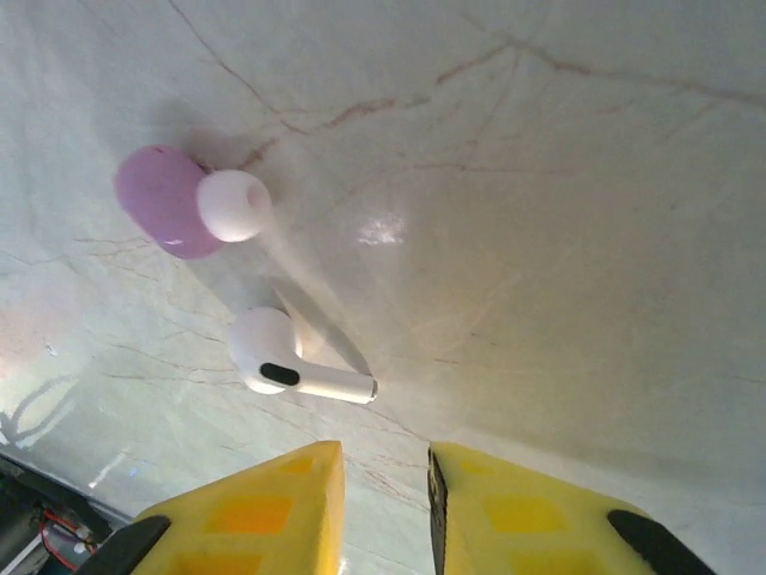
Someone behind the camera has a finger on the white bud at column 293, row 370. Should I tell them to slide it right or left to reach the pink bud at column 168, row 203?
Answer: Left.
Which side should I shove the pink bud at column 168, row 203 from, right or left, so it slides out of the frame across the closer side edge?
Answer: Right.
